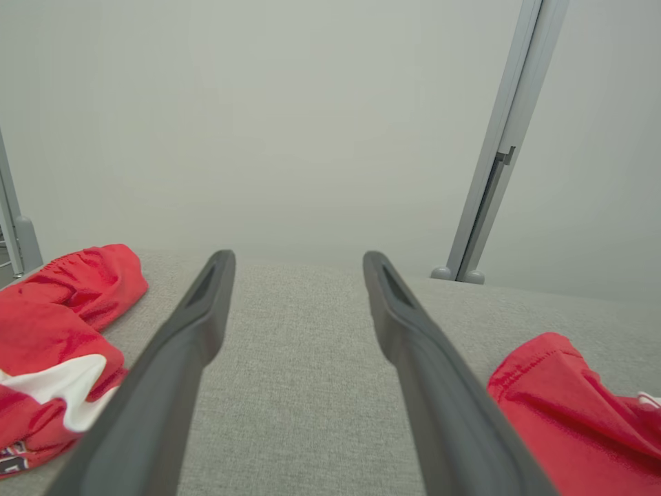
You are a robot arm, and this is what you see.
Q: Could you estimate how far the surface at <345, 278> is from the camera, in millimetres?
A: 416mm
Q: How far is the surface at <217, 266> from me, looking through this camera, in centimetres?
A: 8.9cm
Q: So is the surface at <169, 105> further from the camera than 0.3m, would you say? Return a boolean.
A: true
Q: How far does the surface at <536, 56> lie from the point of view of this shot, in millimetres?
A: 569mm
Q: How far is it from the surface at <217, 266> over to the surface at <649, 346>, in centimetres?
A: 45.3cm
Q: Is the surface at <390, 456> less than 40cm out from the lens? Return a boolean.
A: true
